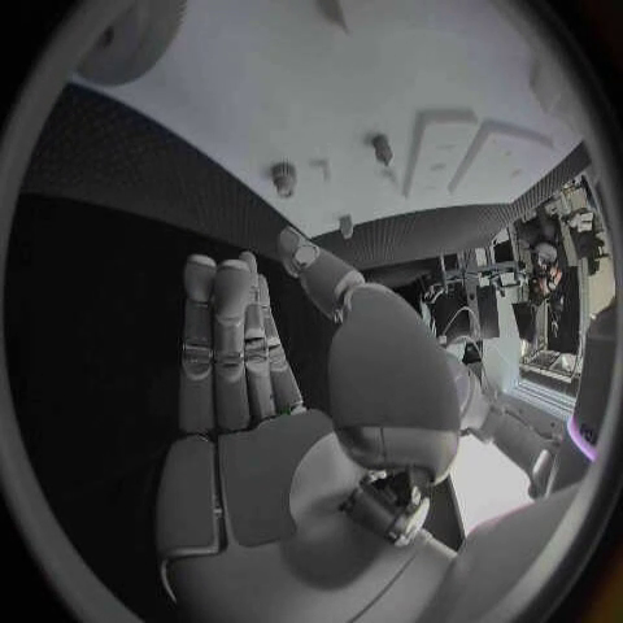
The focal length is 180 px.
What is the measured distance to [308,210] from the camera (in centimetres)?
22.5

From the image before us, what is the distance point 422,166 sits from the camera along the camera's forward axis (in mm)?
128

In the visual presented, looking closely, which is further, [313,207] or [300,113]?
[313,207]

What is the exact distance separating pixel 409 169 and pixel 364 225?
150 millimetres

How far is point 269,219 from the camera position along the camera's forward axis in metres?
0.238

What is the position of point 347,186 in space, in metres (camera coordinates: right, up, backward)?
(0.046, 0.113, -0.177)

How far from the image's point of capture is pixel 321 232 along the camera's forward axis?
30.8cm

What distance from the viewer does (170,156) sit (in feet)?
0.304

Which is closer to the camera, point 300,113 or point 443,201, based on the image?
point 300,113

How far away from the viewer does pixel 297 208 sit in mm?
216

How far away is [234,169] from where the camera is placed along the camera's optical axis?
13.0 cm

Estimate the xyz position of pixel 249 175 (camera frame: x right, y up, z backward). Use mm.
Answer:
(-54, 102, -142)

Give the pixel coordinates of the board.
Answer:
[325,91]

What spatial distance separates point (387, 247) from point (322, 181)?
338 millimetres

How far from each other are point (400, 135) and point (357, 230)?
0.208 m

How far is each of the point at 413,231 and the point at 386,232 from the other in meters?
0.067

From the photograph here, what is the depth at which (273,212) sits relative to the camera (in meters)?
0.220

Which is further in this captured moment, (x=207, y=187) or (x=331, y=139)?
(x=207, y=187)
